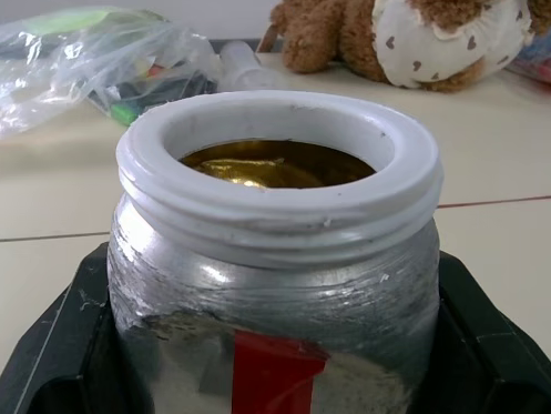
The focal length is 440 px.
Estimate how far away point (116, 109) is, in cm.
32.0
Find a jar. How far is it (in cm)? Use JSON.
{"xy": [275, 310], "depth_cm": 5.4}
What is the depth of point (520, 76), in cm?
44.5
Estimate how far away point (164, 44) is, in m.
0.344
